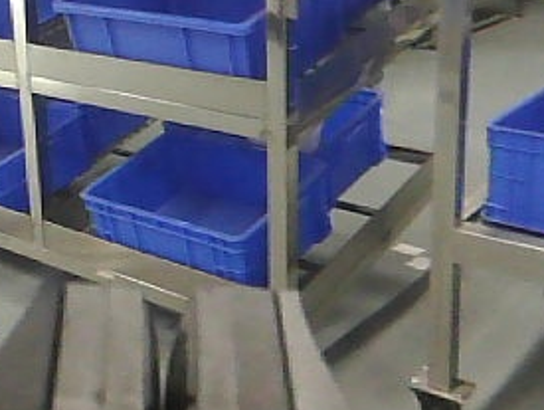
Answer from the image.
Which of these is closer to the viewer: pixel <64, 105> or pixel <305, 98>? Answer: Of pixel <64, 105> and pixel <305, 98>, the lower depth value goes to pixel <305, 98>.
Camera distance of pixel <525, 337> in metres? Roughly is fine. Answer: The photo places pixel <525, 337> at a depth of 1.9 m.
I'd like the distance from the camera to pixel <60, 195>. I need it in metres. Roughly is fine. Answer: Pixel <60, 195> has a depth from the camera of 2.1 m.
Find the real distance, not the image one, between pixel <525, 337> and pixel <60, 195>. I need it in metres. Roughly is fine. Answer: Pixel <525, 337> and pixel <60, 195> are 1.0 m apart.
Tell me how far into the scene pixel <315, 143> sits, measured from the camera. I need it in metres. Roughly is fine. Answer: From the lens, pixel <315, 143> is about 1.9 m away.
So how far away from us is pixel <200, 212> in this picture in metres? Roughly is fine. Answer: Relative to the camera, pixel <200, 212> sits at a depth of 2.0 m.
